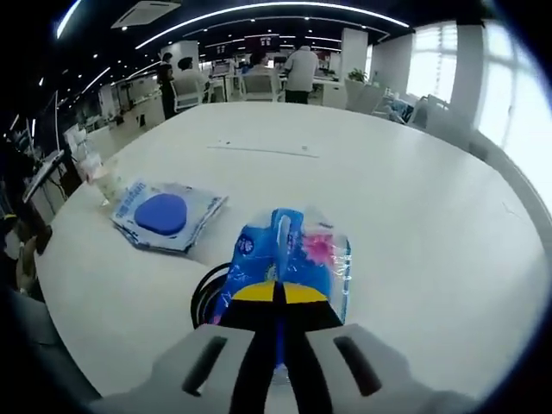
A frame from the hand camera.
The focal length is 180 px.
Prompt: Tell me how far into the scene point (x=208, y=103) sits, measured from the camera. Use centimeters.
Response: That's 266.2 centimeters.

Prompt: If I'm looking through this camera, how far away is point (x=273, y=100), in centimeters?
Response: The camera is 217.2 centimeters from point (x=273, y=100).

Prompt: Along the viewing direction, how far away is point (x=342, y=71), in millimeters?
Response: The camera is 3992 millimeters from point (x=342, y=71).

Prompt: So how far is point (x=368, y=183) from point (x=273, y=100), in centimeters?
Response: Straight line: 229.4 centimeters.

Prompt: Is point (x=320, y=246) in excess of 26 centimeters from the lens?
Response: nope

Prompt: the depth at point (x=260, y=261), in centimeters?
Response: That's 12.5 centimeters.

